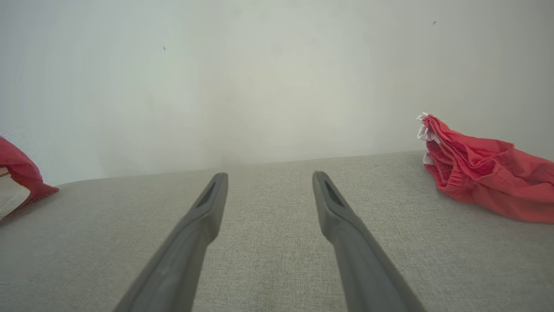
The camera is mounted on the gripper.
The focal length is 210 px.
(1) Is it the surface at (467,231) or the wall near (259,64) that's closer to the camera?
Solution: surface at (467,231)
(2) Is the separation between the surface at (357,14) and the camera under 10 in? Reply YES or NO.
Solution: NO.
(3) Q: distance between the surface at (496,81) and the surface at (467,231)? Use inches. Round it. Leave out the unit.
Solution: 17
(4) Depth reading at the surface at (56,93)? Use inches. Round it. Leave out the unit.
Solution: 22
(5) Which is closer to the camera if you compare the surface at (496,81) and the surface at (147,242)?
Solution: surface at (147,242)
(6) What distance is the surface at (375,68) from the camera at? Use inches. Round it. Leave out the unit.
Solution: 17
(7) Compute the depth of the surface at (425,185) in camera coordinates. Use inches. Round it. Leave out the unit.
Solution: 10
